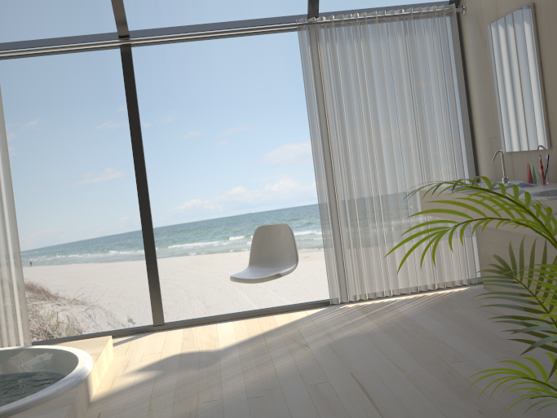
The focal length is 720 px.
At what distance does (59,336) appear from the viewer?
1480 cm

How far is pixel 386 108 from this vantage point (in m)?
5.20

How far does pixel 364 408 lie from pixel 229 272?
41.2 feet

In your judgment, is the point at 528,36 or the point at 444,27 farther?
the point at 444,27

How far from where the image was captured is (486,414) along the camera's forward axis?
289 cm

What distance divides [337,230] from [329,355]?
1.37m

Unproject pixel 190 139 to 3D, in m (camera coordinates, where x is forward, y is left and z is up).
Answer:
(15.36, 1.87, 1.48)

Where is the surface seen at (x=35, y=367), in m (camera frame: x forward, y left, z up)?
(4.43, 1.45, -0.95)

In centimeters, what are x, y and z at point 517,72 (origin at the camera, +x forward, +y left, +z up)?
(446, -150, 86)

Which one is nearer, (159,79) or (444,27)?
(444,27)

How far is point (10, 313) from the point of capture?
5.04m

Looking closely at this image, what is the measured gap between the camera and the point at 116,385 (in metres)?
3.99

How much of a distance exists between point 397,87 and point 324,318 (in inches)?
68.9

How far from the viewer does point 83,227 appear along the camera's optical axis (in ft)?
49.0

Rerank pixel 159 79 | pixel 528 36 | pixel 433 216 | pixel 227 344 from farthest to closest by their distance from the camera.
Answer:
1. pixel 159 79
2. pixel 433 216
3. pixel 227 344
4. pixel 528 36

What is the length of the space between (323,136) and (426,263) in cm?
121

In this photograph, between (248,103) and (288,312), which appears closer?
(288,312)

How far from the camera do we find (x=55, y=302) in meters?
14.8

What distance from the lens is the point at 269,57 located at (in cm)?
1534

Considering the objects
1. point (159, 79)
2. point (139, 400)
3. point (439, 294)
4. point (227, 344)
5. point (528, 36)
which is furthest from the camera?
point (159, 79)

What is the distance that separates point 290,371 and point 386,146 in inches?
81.0

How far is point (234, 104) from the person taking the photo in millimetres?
15395

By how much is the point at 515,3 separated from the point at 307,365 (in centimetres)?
254
